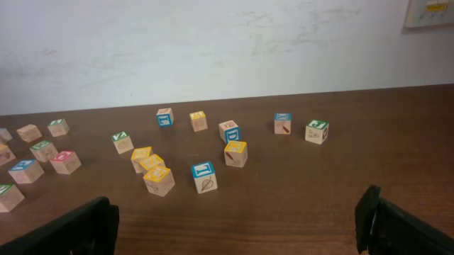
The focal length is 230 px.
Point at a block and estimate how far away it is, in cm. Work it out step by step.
Position in the image: (203, 174)
Opposite edges: (201, 163), (208, 190)
Apparent size = √((208 - 201)² + (190 - 163)²) = 28 px
Physical size ≈ 4.1 cm
Depth = focal length · physical size / apparent size = 230 · 4.1 / 28 = 33.7 cm
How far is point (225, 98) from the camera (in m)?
0.644
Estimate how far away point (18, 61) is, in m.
0.638
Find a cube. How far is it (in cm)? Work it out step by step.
Position in the image: (158, 178)
Opposite edges: (149, 191), (170, 169)
Apparent size = √((170 - 149)² + (191 - 169)²) = 30 px
Physical size ≈ 4.6 cm
Depth = focal length · physical size / apparent size = 230 · 4.6 / 30 = 35.3 cm
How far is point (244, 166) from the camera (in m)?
0.383
